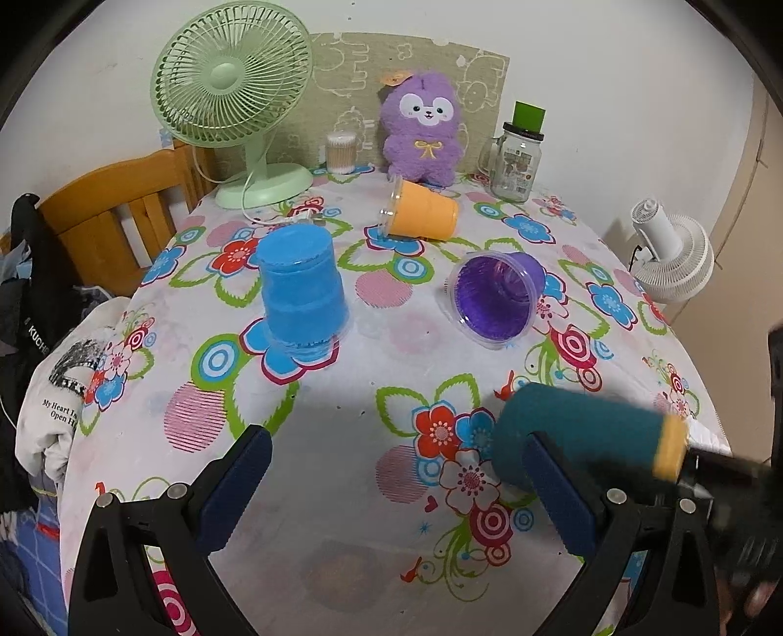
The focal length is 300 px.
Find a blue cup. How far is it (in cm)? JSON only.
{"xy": [301, 294], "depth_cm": 19.0}
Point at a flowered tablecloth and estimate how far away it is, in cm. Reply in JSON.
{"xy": [343, 441], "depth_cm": 18.5}
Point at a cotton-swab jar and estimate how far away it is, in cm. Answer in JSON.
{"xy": [341, 152], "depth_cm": 45.4}
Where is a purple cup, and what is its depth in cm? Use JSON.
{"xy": [499, 294], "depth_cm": 27.3}
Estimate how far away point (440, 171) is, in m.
0.446
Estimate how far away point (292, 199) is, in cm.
40.5
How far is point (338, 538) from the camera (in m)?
0.144
